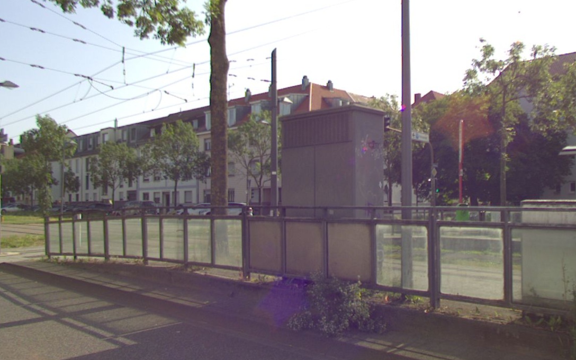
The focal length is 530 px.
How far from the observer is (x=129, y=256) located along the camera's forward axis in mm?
9353

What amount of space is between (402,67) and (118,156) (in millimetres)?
58905

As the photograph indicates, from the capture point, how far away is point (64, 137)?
44.3 metres

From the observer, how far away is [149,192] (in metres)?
72.7

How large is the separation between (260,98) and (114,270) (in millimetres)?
54879

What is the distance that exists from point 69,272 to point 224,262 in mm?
3994

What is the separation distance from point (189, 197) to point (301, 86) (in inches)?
770

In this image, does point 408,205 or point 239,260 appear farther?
point 239,260

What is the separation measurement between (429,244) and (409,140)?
108cm

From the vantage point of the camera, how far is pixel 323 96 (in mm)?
58076

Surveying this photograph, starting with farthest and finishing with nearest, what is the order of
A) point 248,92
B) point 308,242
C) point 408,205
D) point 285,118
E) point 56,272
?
1. point 248,92
2. point 56,272
3. point 285,118
4. point 308,242
5. point 408,205

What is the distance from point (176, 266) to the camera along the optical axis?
326 inches

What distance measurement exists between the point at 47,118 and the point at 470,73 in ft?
125

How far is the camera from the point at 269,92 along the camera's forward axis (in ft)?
202

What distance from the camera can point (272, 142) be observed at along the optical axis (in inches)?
1782

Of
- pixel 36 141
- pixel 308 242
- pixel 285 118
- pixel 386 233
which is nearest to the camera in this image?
pixel 386 233

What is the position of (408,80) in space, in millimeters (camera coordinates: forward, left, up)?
(5374, -1246, 994)

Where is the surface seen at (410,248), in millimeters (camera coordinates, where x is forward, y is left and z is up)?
(5341, -1256, -680)

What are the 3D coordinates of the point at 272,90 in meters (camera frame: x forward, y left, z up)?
(61.67, 1.67, 10.04)

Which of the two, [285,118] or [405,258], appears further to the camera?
[285,118]

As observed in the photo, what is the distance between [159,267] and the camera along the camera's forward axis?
8.44 meters

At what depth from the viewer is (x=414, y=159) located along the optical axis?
17.8ft

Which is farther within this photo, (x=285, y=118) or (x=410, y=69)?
(x=285, y=118)
